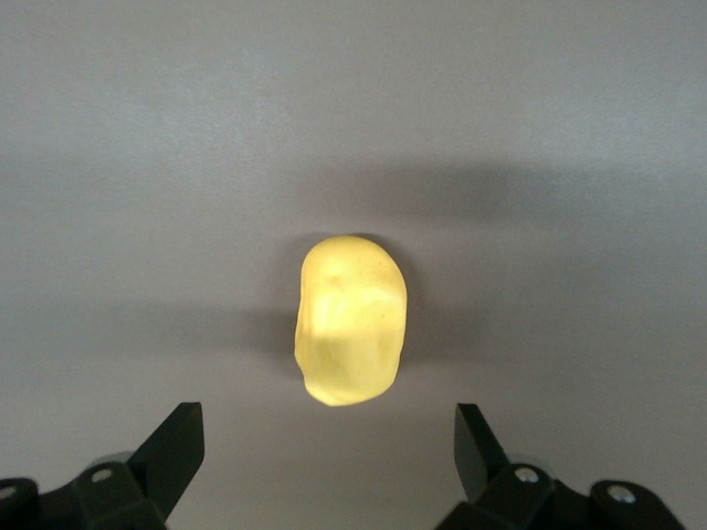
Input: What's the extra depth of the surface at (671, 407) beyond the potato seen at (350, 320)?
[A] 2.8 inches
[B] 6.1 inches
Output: A
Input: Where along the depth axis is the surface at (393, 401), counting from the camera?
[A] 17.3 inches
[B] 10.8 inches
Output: B
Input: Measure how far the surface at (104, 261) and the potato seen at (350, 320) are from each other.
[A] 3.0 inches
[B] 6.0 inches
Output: B
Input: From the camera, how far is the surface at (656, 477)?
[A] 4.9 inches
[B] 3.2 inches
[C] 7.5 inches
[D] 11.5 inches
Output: D
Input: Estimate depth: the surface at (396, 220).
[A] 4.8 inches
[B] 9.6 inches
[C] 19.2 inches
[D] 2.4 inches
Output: B
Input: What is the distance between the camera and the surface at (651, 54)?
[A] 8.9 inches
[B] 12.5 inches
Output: A
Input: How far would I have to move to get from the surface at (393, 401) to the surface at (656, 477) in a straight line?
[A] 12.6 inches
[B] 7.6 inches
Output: B
